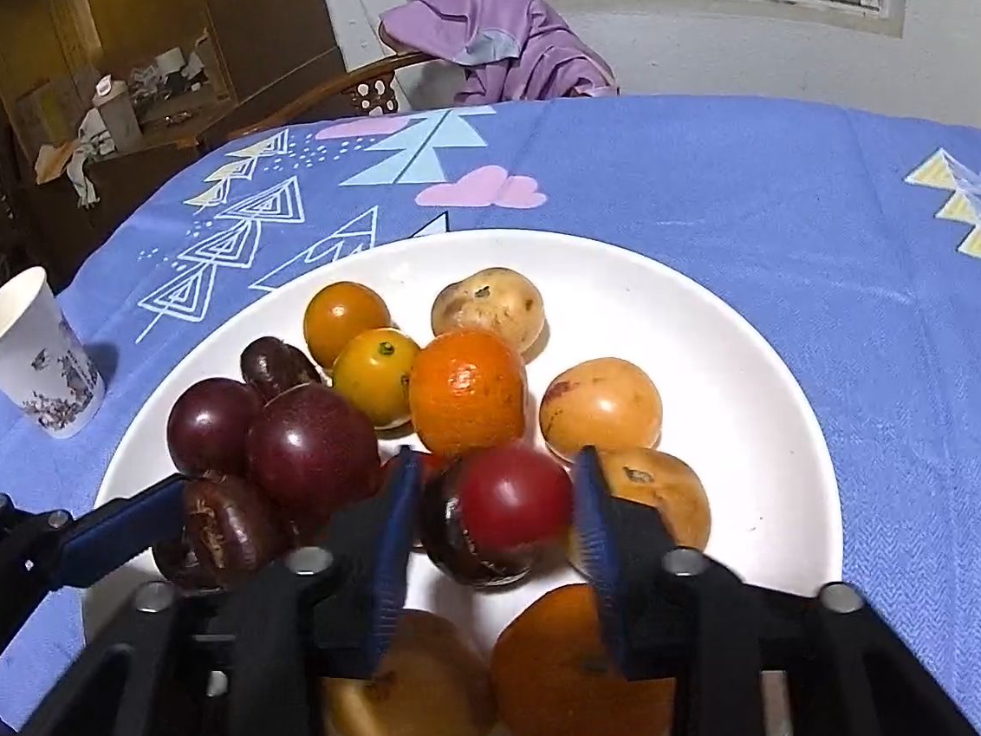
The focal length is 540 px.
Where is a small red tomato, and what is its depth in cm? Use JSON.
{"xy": [513, 491], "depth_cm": 11.2}
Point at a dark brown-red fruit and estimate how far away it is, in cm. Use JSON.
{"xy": [311, 448], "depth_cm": 13.6}
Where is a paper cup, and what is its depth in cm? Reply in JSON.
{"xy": [55, 398], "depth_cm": 21.9}
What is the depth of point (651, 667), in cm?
6.2
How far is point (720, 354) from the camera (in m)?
0.177
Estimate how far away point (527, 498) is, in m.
0.112
